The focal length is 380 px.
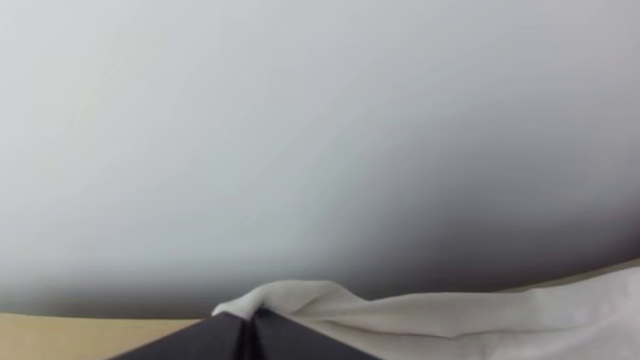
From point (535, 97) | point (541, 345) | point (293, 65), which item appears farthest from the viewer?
point (535, 97)

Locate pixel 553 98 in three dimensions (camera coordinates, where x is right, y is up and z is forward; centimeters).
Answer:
(25.0, 9.0, 33.8)

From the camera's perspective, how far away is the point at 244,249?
34.6 cm

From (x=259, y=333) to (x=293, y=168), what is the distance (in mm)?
250

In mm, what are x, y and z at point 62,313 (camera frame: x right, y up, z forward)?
(-293, -152, 342)

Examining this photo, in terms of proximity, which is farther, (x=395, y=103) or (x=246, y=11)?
(x=395, y=103)

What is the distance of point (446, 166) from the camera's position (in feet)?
1.143

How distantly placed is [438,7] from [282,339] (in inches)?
11.69

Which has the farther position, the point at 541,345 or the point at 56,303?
the point at 56,303

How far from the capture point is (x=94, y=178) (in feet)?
0.959

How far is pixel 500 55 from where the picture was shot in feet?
1.015

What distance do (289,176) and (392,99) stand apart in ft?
0.362

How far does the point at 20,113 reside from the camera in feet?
0.833

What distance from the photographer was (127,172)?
0.972 feet

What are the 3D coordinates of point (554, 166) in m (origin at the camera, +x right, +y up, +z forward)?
(0.272, 0.022, 0.375)

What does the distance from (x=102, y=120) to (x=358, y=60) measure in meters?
0.214

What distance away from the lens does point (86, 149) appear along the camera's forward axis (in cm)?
28.1

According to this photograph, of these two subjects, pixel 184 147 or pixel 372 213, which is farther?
pixel 372 213

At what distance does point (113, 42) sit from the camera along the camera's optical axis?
0.250 metres

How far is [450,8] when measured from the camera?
28.5 cm

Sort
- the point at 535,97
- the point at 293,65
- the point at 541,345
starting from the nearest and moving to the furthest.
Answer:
the point at 541,345 < the point at 293,65 < the point at 535,97

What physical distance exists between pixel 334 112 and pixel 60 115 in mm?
232

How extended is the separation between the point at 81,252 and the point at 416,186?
0.336 m
